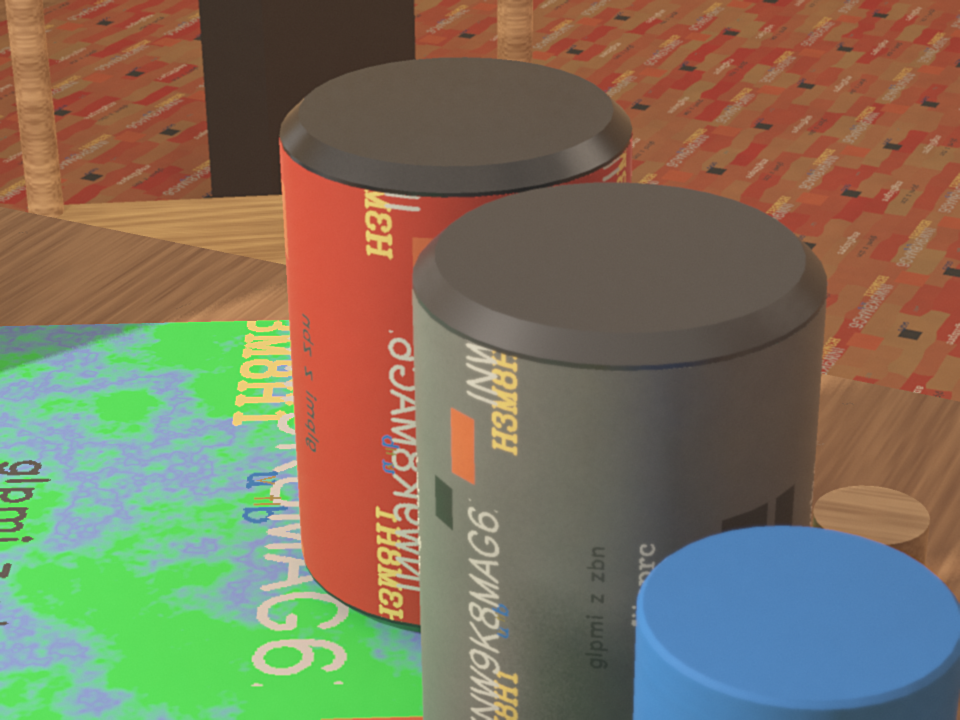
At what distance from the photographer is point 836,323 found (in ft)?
8.49

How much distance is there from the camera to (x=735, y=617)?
0.32m

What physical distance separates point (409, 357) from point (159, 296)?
21.1 cm

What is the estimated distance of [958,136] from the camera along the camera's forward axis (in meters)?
3.15

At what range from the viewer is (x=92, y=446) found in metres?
0.55

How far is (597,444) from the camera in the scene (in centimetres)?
35.8

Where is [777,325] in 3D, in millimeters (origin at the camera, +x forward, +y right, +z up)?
(361, 50, 6)

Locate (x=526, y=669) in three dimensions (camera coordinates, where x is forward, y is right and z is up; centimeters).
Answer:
(38.3, 0.8, -5.5)

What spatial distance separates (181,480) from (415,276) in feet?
0.55

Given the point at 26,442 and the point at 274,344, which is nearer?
the point at 26,442

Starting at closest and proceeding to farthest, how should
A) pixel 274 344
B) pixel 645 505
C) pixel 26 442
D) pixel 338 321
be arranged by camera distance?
1. pixel 645 505
2. pixel 338 321
3. pixel 26 442
4. pixel 274 344

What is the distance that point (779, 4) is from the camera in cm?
372.3

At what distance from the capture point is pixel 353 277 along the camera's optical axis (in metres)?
0.43

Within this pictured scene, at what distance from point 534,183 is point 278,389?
172 millimetres

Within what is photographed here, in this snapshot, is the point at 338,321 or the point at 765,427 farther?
the point at 338,321

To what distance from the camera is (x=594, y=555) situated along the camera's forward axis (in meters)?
0.37

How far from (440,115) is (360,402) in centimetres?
6.2

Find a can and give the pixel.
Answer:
(596, 427)
